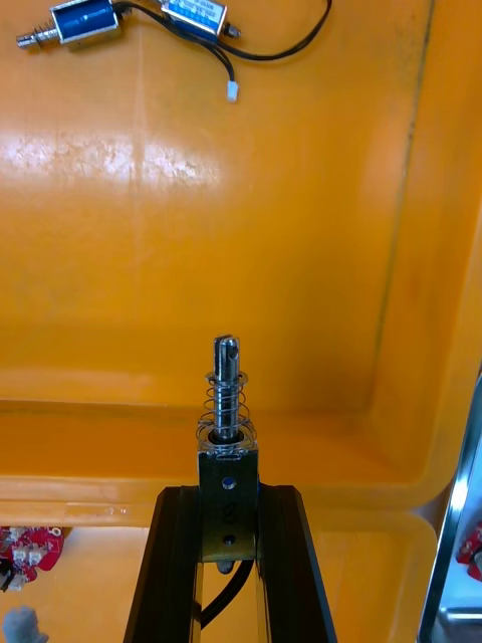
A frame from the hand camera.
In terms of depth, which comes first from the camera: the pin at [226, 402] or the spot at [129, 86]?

pin at [226, 402]

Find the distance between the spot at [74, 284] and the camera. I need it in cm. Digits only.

23.2

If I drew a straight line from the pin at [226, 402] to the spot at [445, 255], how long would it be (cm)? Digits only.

15.0

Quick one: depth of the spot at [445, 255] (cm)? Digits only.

19.0

